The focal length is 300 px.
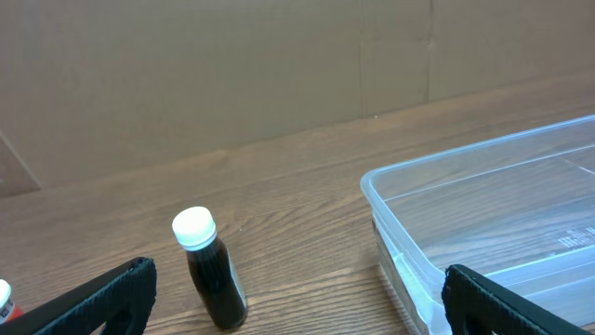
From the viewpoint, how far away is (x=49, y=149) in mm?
556

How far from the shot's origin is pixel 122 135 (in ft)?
1.852

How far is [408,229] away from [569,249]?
0.142 metres

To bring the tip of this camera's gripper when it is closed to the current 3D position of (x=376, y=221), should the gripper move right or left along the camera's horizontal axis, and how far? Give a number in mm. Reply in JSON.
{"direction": "right", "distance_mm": 67}

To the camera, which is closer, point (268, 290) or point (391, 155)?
point (268, 290)

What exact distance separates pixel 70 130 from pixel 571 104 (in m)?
0.897

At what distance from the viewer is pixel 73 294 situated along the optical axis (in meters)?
0.067

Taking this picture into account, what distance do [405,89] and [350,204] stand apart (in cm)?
34.3

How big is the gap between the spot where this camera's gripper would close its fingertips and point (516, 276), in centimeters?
16.3

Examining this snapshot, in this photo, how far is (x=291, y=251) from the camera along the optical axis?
1.108 feet

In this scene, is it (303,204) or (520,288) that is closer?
(520,288)

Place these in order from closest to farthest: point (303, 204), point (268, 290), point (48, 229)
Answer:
point (268, 290)
point (303, 204)
point (48, 229)

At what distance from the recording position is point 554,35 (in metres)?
0.616

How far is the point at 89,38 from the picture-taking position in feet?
1.577

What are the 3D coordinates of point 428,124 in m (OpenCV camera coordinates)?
(0.239, -0.082, 0.554)

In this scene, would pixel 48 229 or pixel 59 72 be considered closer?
pixel 48 229

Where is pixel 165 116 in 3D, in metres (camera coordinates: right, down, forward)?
(-0.247, -0.097, 0.561)

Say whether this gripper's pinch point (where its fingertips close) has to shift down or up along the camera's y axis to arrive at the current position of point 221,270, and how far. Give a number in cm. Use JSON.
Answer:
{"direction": "down", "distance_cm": 4.7}

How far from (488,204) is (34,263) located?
0.567 metres

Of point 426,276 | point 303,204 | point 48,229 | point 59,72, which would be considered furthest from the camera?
point 59,72

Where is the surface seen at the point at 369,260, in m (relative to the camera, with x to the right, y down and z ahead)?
(0.073, 0.093, 0.309)

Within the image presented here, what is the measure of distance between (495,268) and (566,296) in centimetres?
7.0

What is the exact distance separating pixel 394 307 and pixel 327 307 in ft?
0.191

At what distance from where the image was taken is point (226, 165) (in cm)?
55.1

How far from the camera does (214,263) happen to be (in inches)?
9.24

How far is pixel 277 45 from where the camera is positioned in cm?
53.5

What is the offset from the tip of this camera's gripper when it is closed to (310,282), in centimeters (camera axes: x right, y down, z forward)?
(1.4, 7.8, 20.2)
